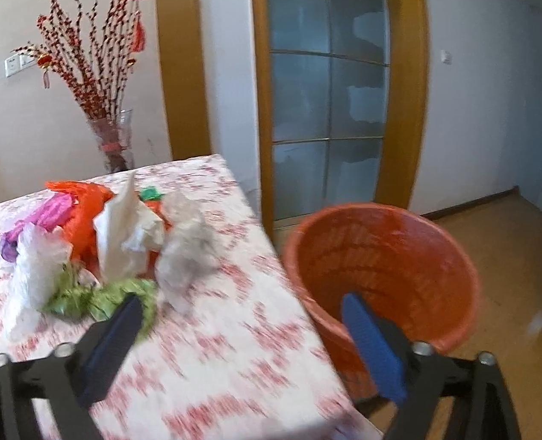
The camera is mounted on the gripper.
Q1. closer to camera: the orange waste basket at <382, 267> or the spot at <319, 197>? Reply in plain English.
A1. The orange waste basket at <382, 267> is closest.

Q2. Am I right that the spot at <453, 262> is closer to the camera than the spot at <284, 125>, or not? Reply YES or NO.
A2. YES

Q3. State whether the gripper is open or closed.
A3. The gripper is open.

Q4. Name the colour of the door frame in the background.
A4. Golden brown

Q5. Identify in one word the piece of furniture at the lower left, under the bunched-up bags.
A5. Table

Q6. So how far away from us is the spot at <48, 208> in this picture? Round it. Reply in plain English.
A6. I'd say 25 centimeters.

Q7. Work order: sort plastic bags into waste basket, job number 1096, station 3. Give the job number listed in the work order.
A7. 1096

